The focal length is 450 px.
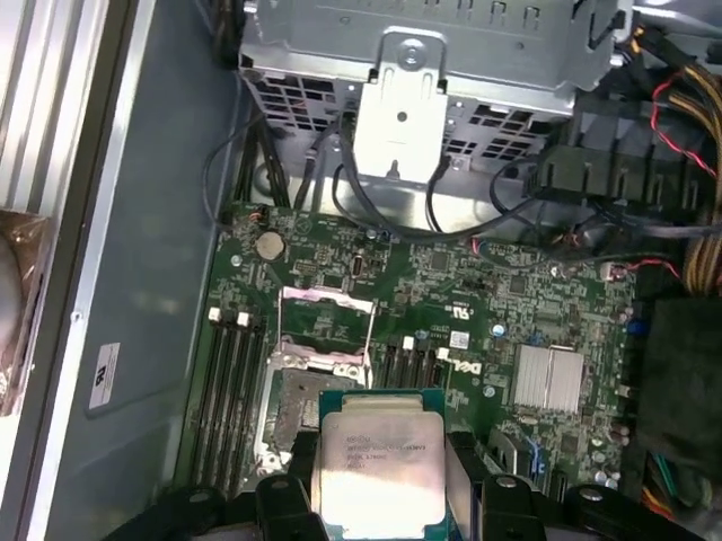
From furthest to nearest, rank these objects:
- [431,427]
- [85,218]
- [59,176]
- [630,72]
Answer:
[59,176] > [630,72] > [85,218] > [431,427]

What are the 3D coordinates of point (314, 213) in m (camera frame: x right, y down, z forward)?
(-0.032, -0.045, 0.329)

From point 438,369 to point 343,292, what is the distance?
0.280 feet

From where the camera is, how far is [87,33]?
37.0cm

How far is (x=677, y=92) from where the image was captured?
0.790 ft

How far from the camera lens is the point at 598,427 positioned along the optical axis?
1.029ft

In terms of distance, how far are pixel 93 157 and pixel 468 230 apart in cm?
23.0

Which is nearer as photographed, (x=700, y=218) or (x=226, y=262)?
(x=700, y=218)

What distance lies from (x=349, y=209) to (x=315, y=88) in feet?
0.317

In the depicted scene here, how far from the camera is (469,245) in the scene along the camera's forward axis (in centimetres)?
32.5

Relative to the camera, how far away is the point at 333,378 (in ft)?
1.034

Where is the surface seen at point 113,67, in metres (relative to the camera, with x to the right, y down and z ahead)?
(-0.101, -0.086, 0.183)

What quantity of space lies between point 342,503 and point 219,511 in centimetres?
6.1

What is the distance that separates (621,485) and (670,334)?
0.377ft

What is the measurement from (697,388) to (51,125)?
0.490 meters

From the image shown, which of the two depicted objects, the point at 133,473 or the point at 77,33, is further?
the point at 77,33

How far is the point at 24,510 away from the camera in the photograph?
0.561ft

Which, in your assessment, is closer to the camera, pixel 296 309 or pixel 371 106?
pixel 371 106

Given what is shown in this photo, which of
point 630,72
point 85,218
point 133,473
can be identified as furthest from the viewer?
point 133,473

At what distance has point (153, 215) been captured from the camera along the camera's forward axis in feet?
0.754

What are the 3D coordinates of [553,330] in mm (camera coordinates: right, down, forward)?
(140, 40, 319)

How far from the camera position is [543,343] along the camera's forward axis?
31.9 centimetres

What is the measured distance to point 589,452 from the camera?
0.312 meters
